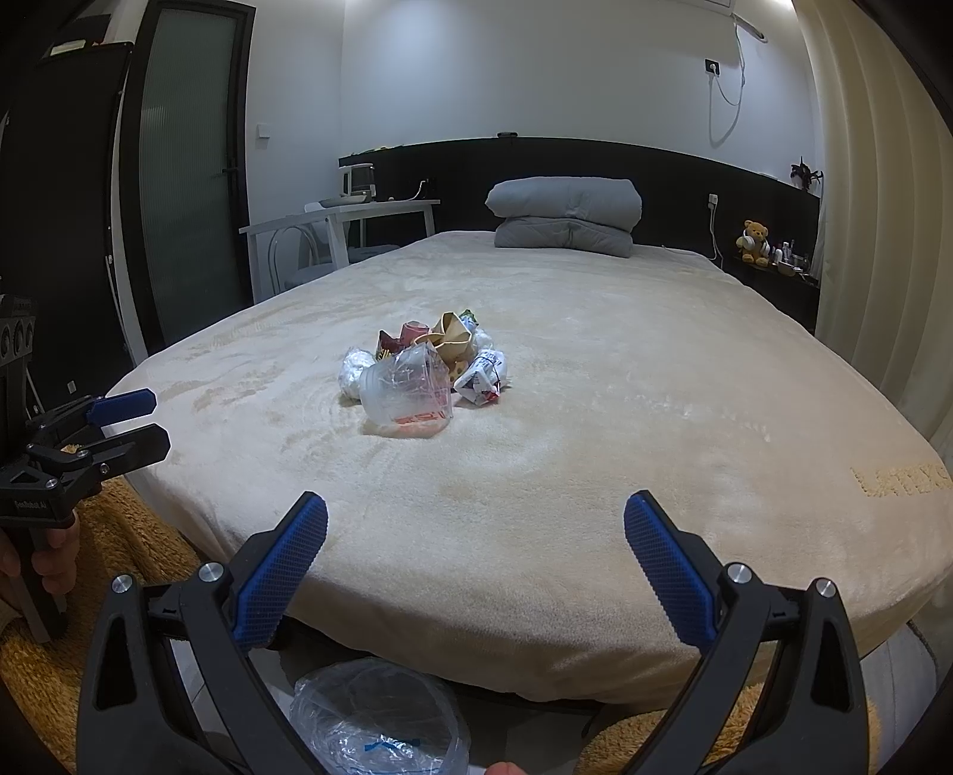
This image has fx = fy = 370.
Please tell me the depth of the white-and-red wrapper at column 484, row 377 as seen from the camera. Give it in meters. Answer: 0.359 meters
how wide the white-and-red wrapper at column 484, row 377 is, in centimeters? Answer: 4.4 centimeters
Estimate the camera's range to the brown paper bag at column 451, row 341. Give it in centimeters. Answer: 41.0 centimeters
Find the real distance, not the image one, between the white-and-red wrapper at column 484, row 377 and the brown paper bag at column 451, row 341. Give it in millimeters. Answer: 75 millimeters
